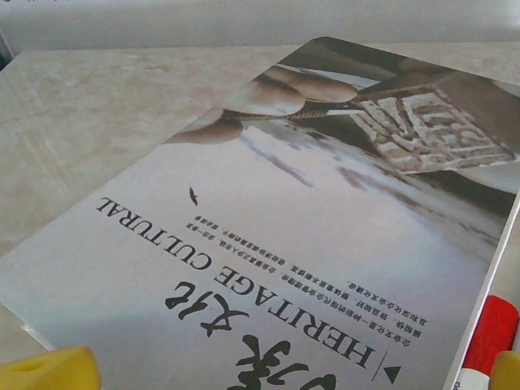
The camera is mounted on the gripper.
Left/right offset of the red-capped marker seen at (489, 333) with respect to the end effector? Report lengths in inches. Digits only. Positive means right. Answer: 3.2
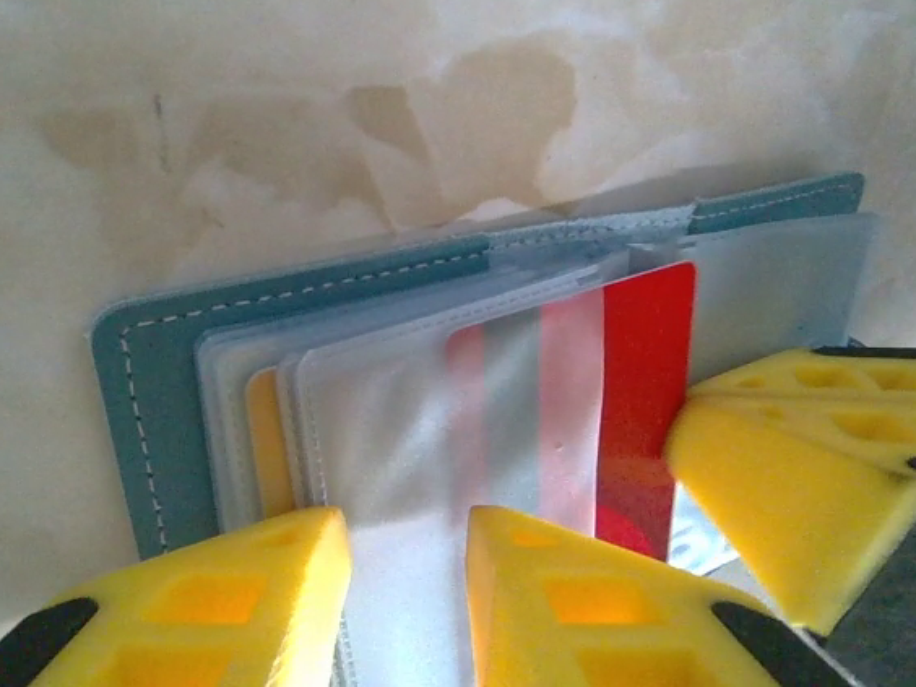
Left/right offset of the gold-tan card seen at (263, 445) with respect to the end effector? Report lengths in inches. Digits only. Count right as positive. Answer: -0.7
